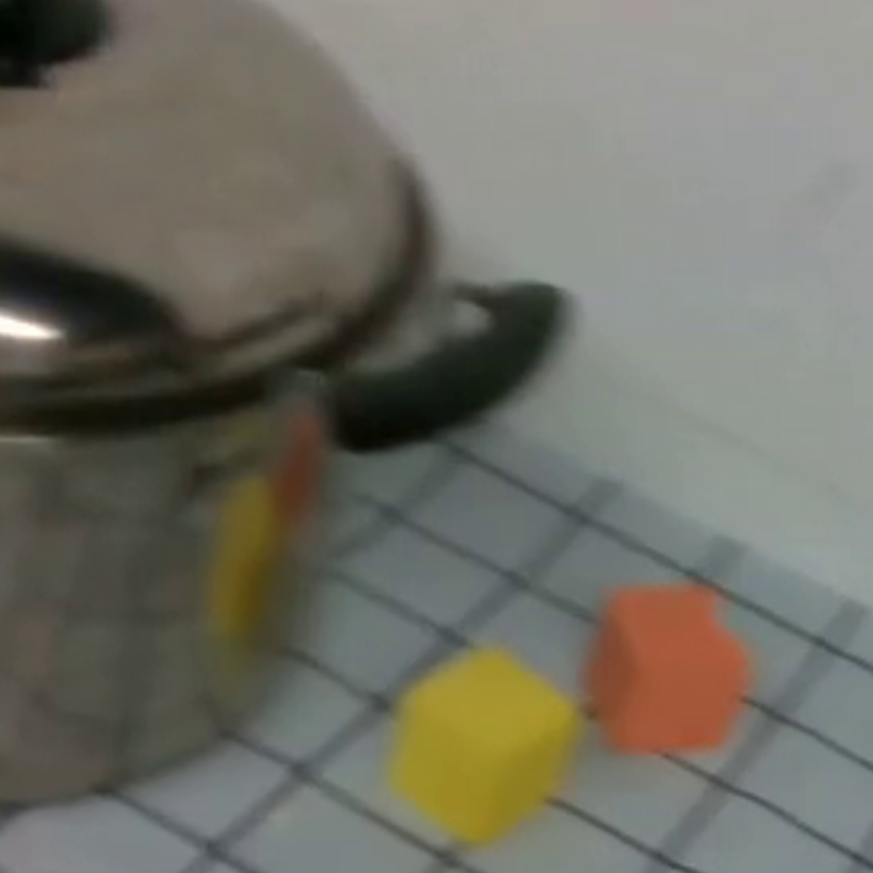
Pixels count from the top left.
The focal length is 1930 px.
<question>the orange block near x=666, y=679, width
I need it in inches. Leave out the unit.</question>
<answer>1.9</answer>
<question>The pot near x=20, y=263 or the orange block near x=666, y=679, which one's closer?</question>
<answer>pot</answer>
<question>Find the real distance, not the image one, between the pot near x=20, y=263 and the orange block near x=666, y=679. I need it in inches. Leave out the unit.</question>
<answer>8.7</answer>
